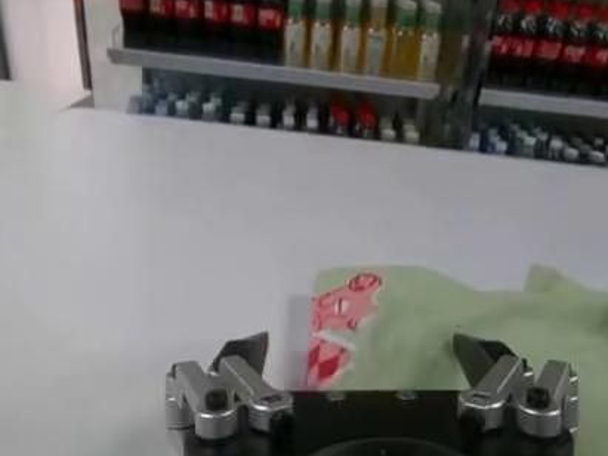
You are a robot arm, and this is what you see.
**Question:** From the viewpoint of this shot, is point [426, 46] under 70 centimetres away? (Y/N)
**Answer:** N

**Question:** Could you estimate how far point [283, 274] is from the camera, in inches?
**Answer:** About 12.5 inches

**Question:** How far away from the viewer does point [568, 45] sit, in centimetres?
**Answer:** About 125.6 centimetres

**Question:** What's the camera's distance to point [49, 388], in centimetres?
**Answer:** About 22.4 centimetres

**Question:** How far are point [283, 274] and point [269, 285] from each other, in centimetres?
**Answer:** About 1.5 centimetres

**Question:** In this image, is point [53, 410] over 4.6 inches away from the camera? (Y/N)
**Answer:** Y

